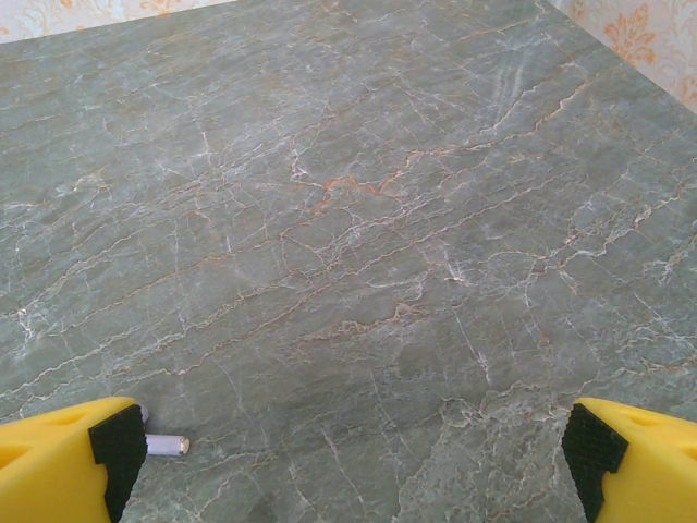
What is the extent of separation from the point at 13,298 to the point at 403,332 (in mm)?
178

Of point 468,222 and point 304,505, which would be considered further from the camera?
point 468,222

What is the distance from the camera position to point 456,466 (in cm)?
13.8

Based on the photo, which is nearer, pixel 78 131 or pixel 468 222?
pixel 468 222

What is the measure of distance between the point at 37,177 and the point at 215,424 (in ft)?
0.64

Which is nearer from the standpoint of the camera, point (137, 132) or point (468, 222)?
point (468, 222)

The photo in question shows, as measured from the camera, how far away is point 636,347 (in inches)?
6.21

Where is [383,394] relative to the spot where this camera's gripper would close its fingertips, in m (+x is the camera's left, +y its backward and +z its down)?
(-0.011, -0.061, 0.014)

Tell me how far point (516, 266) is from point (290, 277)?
99mm

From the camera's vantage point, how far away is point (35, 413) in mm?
159

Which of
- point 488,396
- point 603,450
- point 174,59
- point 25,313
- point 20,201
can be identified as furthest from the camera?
point 174,59

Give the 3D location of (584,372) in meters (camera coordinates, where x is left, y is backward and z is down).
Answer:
(-0.084, -0.153, 0.041)

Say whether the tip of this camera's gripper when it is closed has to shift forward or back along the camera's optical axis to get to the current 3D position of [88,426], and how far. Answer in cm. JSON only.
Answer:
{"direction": "back", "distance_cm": 1.8}

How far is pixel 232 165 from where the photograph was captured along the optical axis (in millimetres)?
239

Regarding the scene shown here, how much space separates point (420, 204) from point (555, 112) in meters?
0.11

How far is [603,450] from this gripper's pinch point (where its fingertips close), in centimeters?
4.9

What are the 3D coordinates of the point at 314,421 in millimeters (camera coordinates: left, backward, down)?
(14, -150, 58)

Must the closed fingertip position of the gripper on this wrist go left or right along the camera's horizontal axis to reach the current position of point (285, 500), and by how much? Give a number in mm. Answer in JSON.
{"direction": "left", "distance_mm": 22}

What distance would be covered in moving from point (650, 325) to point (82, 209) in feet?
0.89

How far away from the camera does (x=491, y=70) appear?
0.913 feet

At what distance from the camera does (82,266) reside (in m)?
0.20

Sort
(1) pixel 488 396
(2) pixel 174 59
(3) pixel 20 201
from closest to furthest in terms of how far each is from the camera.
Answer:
(1) pixel 488 396 → (3) pixel 20 201 → (2) pixel 174 59

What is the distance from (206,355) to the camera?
0.17 meters

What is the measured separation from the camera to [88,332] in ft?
0.59

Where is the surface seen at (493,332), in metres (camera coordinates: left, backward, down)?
(-0.055, -0.165, 0.029)

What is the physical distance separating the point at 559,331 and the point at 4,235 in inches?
10.56

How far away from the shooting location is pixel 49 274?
200mm
